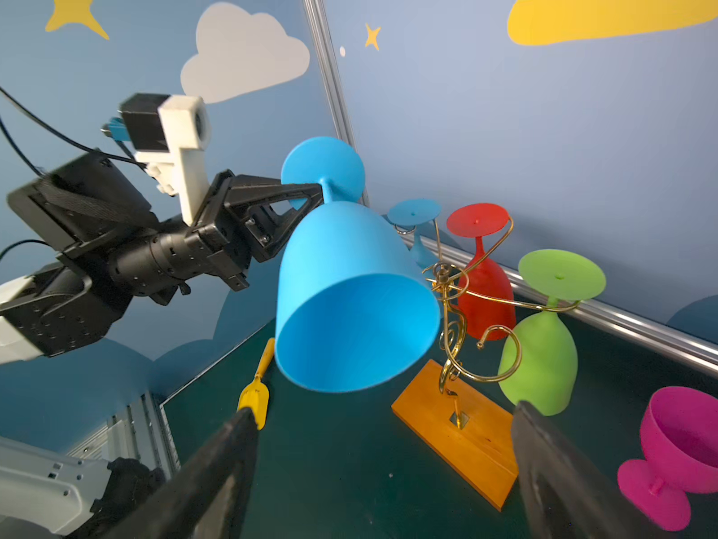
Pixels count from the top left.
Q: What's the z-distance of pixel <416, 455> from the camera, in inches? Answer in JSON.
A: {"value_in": 20.6}
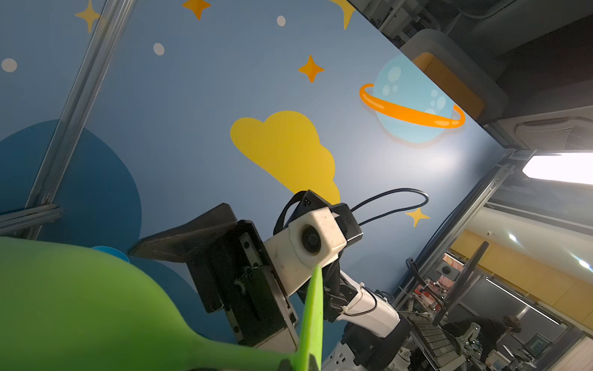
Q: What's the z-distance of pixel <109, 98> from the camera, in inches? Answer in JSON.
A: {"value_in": 25.8}
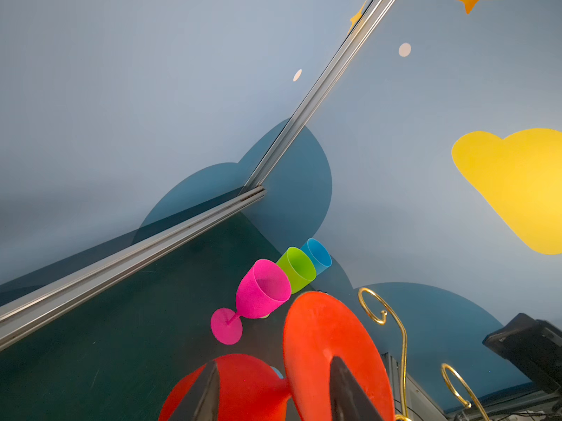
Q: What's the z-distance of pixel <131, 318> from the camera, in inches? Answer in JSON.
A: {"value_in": 14.3}
